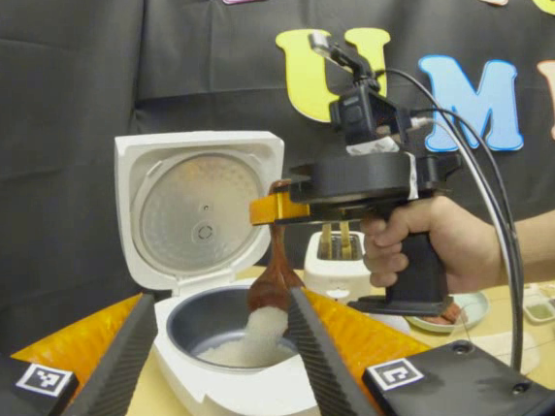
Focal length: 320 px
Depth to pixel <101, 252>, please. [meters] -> 0.869 m
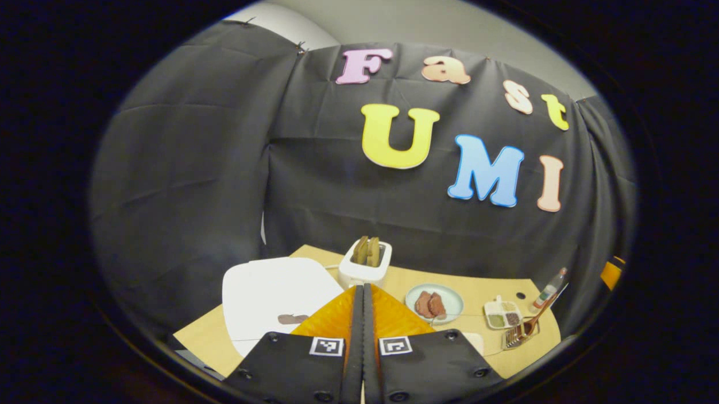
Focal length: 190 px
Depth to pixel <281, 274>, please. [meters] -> 0.430 m
